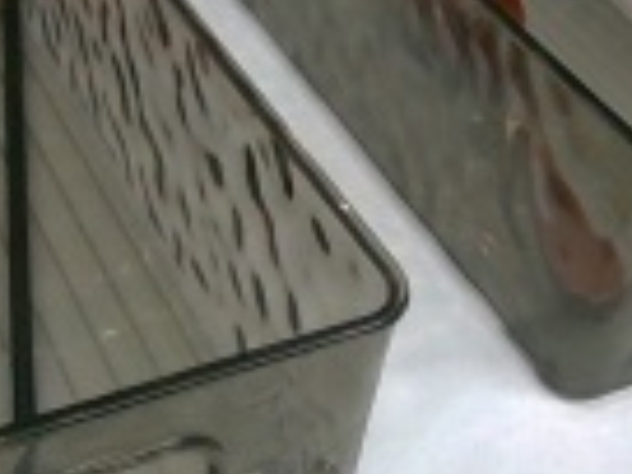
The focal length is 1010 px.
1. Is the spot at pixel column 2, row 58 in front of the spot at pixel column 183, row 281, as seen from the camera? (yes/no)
no
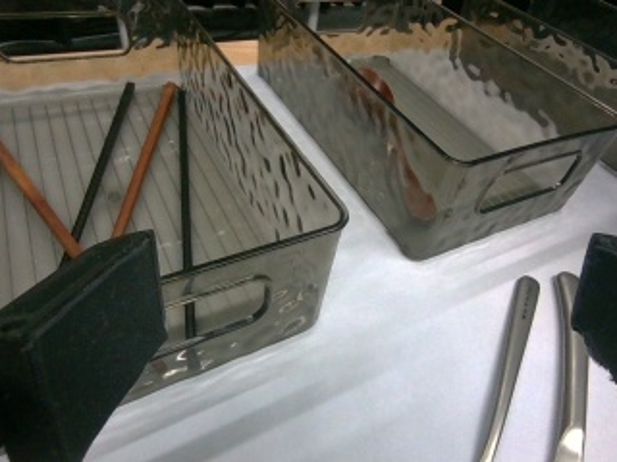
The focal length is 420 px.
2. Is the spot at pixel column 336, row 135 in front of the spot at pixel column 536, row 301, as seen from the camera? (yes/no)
no
